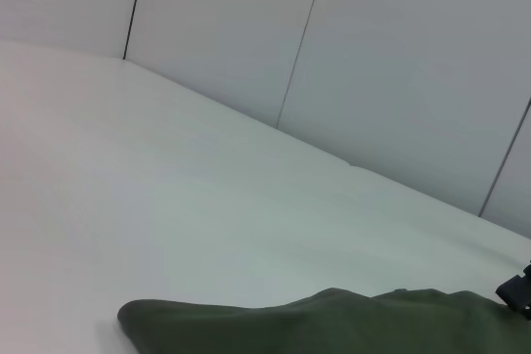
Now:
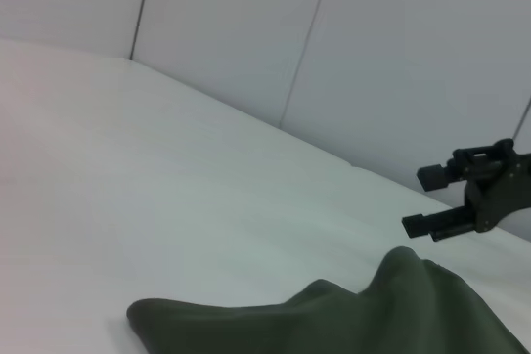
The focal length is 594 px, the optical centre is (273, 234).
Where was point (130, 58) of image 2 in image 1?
[123, 58]
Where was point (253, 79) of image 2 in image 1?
[249, 79]
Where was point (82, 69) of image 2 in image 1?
[74, 69]
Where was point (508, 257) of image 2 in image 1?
[513, 258]
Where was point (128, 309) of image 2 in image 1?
[120, 311]
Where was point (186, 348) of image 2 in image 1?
[182, 351]
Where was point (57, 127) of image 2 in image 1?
[47, 125]
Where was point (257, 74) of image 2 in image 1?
[253, 74]
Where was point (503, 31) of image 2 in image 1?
[504, 28]
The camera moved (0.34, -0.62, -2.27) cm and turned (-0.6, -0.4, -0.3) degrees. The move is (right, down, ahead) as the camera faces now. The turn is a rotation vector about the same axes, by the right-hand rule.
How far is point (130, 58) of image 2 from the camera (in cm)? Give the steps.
In image 1: (123, 58)
Lens distortion: small
Corrected for the turn = (123, 58) rotated by (0.6, 0.4, 0.3) degrees = (128, 51)
Shift in y = 51 - 58 = -7 px, too small to triangulate
Depth ~ 127.8 cm
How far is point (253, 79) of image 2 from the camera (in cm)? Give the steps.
In image 1: (249, 79)
Lens distortion: small
Corrected for the turn = (249, 79) rotated by (0.6, 0.4, 0.3) degrees = (254, 72)
Shift in y = 72 - 79 = -7 px, too small to triangulate
Depth ~ 113.6 cm
